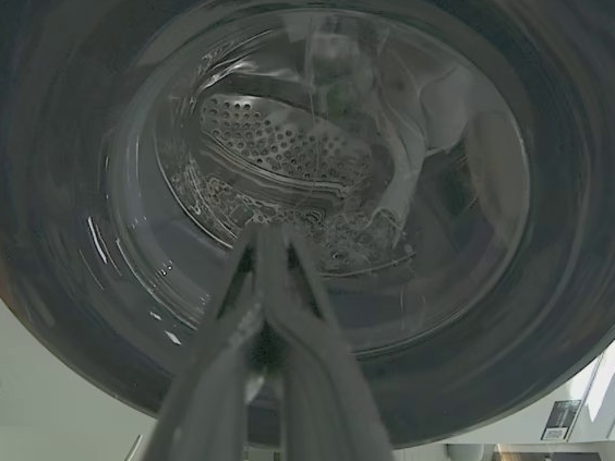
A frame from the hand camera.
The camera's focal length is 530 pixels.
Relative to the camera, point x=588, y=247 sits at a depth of 36.2 cm.
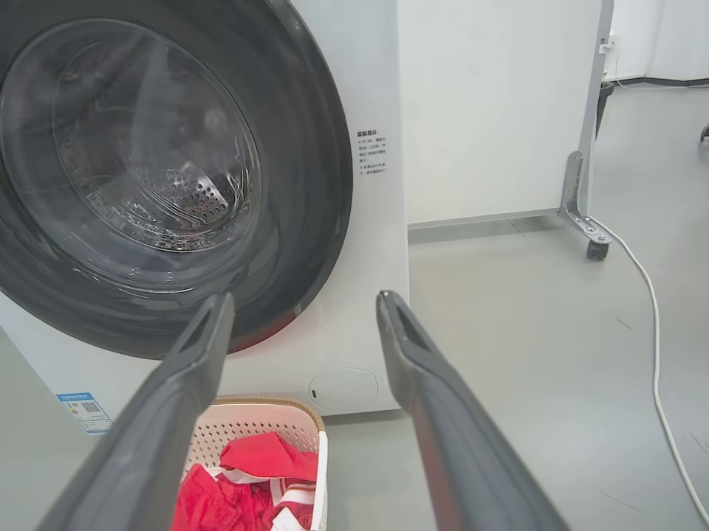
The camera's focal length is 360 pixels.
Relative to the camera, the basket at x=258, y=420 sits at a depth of 51.5 cm.
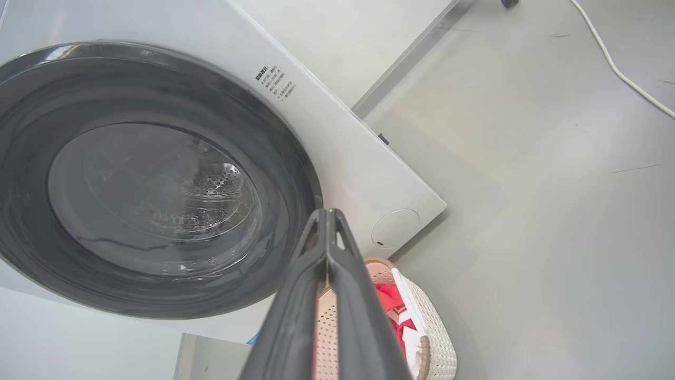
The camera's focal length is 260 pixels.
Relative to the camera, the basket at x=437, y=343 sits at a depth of 39.2 cm.
